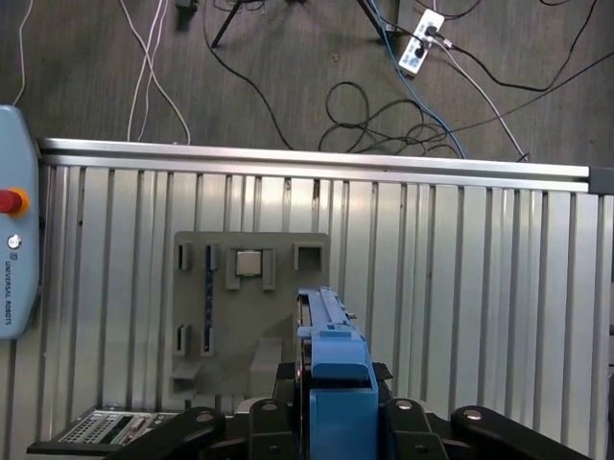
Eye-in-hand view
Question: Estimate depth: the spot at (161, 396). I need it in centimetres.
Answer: 51.0

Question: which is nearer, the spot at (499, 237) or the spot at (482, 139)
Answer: spot at (499, 237)

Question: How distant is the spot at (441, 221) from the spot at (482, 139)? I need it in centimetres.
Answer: 103.5

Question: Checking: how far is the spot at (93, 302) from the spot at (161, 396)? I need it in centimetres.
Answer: 15.7

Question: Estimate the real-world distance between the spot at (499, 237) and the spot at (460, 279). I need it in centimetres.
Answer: 8.1

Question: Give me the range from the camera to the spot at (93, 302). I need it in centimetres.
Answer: 51.2

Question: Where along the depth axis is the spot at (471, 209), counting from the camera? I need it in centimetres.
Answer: 52.4

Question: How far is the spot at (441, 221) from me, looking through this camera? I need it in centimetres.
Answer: 52.3

